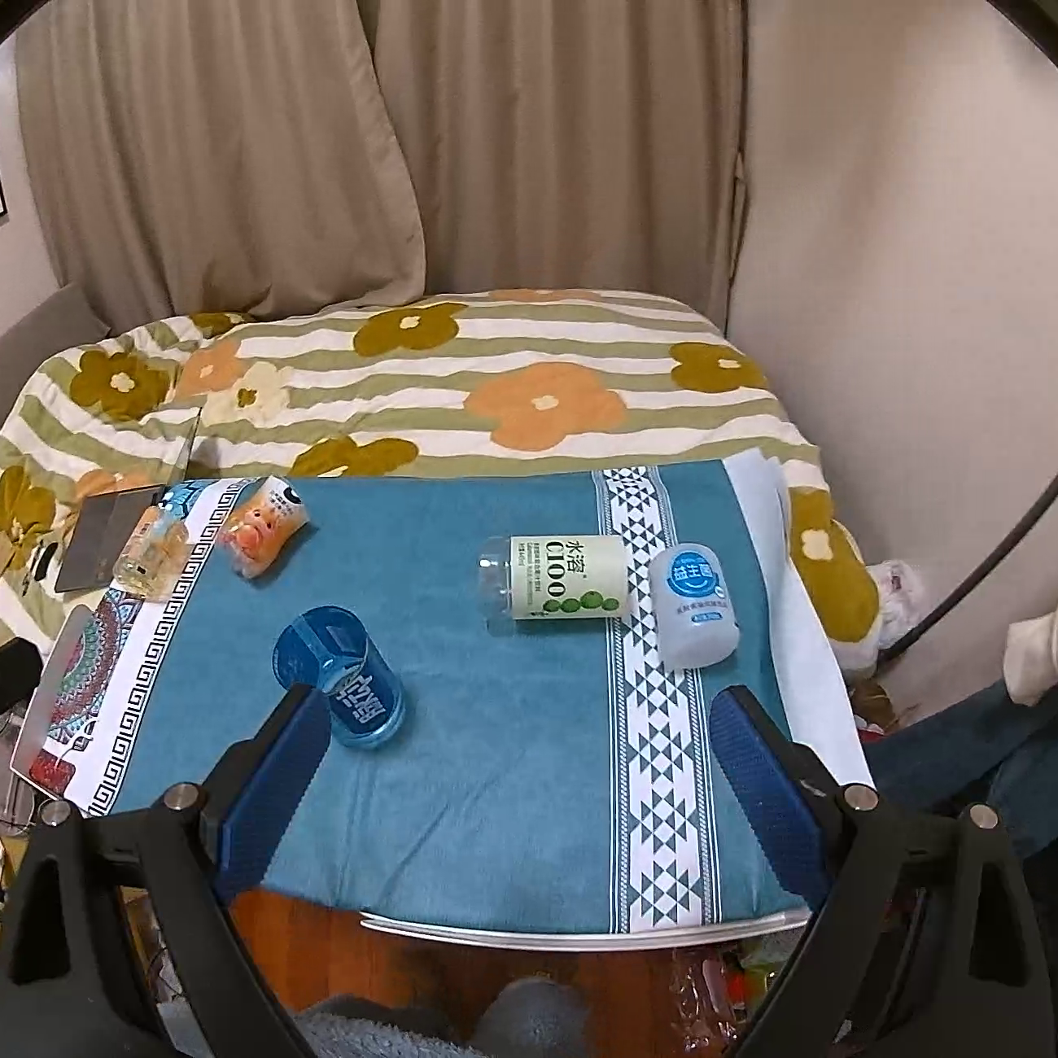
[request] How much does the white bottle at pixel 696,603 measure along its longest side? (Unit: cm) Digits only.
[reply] 9.0
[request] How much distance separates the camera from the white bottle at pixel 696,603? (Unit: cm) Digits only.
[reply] 32.3
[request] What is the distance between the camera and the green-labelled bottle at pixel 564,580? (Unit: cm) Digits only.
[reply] 34.6
